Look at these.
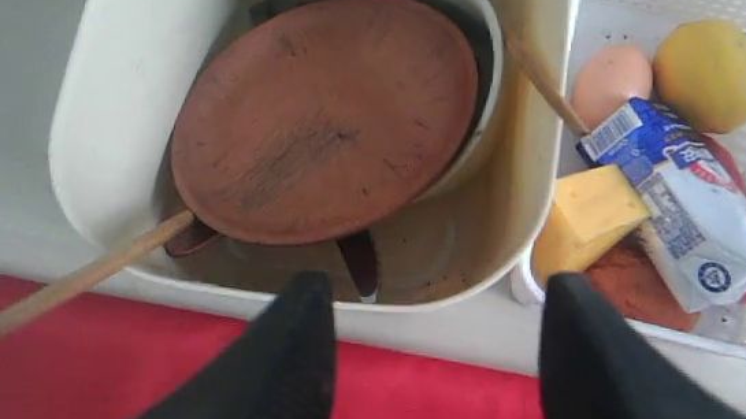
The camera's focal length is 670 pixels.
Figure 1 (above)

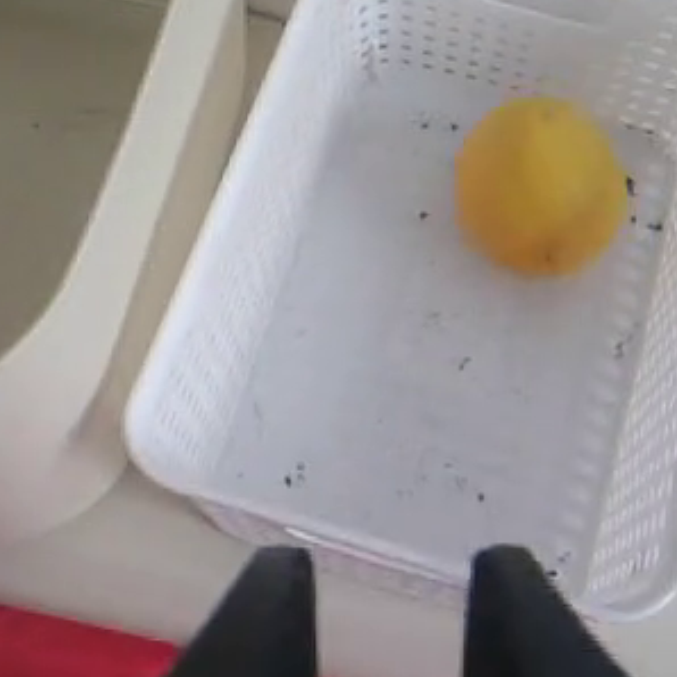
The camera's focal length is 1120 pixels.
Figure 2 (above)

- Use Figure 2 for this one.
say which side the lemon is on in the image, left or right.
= right
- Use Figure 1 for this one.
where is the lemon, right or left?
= right
